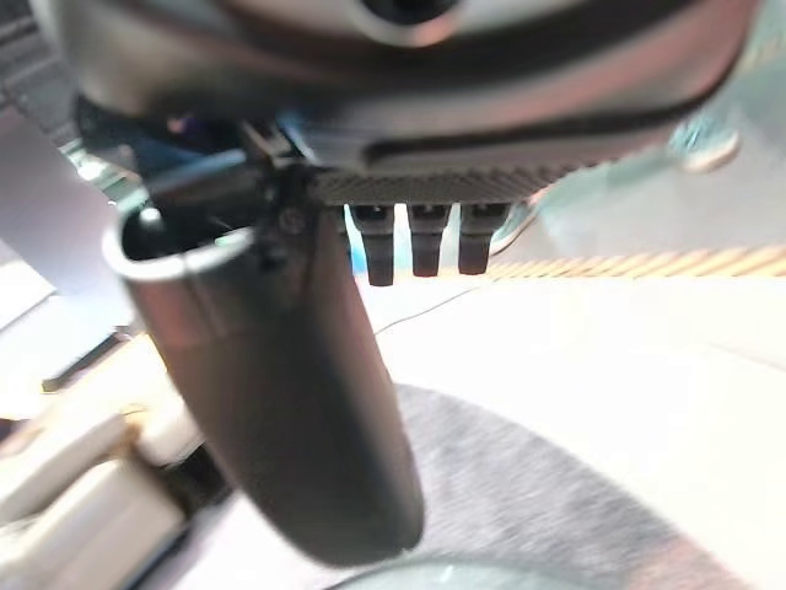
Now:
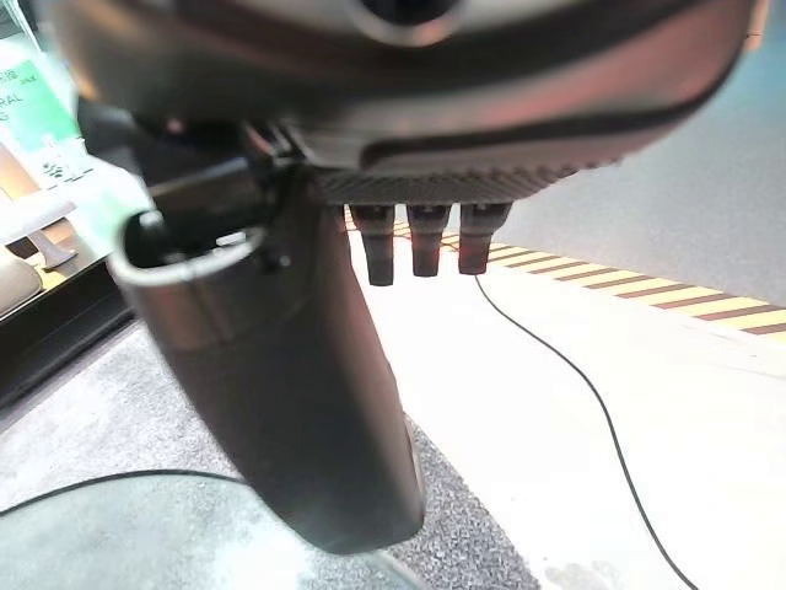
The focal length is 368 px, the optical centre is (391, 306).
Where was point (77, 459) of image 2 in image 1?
hidden
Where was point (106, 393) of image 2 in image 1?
hidden
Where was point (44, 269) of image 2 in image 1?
hidden
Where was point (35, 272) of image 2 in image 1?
hidden
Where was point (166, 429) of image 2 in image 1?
hidden
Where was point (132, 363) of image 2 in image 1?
hidden
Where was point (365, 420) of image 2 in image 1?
on the gripper
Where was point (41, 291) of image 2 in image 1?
hidden
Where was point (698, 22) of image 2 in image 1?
on the gripper
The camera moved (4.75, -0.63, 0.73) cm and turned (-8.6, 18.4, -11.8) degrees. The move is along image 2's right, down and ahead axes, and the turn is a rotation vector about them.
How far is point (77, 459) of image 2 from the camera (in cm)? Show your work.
In image 1: hidden, so can't triangulate
Depth by eye: about 64.6 cm
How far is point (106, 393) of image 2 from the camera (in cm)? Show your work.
In image 1: hidden, so can't triangulate
Depth by eye: about 76.7 cm
